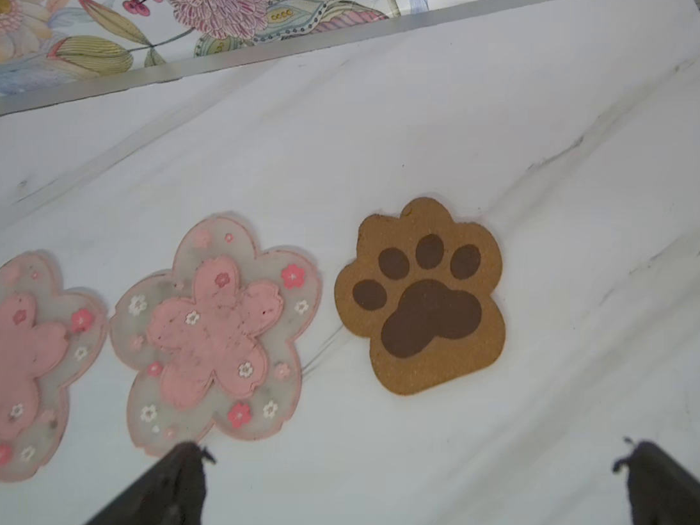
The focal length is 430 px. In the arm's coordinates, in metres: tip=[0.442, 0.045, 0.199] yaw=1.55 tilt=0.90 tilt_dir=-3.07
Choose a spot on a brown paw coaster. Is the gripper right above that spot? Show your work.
Brown paw coaster: pixel (420, 294)
Spot straight below the gripper: (442, 443)
Gap right in the picture ~ -0.012 m
Gap up in the picture ~ 0.086 m
Picture right, in the arm's axes = (cos(yaw), sin(yaw)) = (cos(1.55), sin(1.55)) = (0.021, 1.000)
Picture up, in the arm's axes = (-sin(yaw), cos(yaw)) = (-1.000, 0.021)
Move = gap right * picture right + gap up * picture up = -0.012 * (0.021, 1.000) + 0.086 * (-1.000, 0.021) = (-0.086, -0.010) m
New position = tip + move = (0.442, 0.045) + (-0.086, -0.010) = (0.356, 0.035) m
Distance to move = sqrt((-0.086)**2 + (-0.010)**2) = 0.087 m
Lined up (within 0.02 m)? 0.087 >= 0.02, so no
